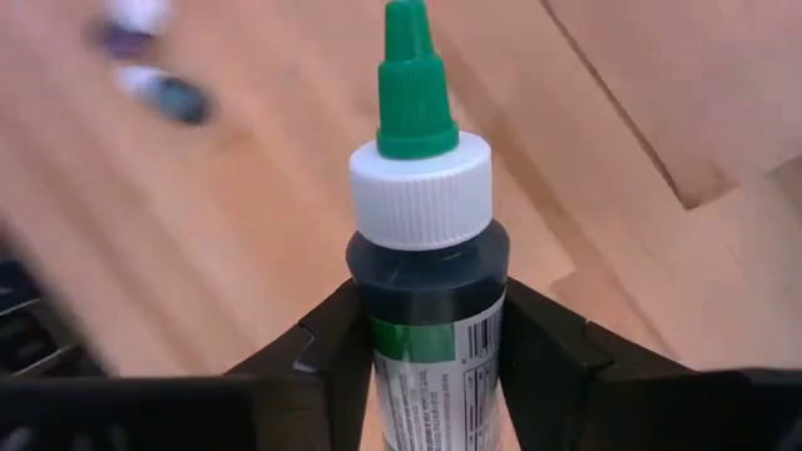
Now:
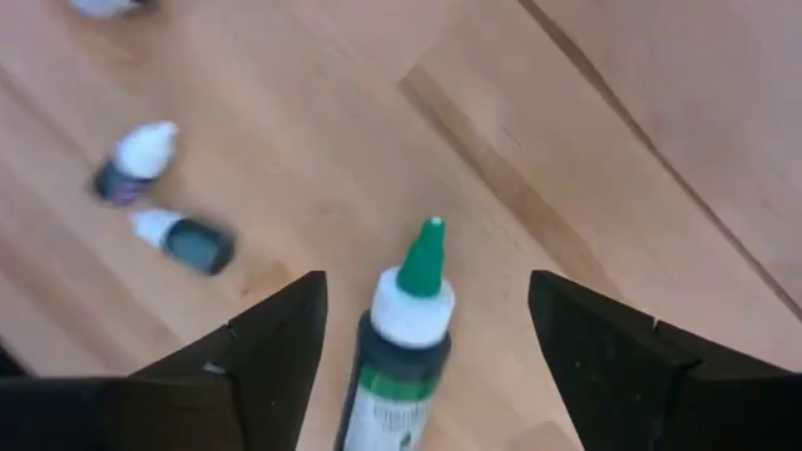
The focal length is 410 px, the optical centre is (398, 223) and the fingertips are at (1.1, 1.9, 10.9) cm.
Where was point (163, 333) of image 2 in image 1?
[140, 199]
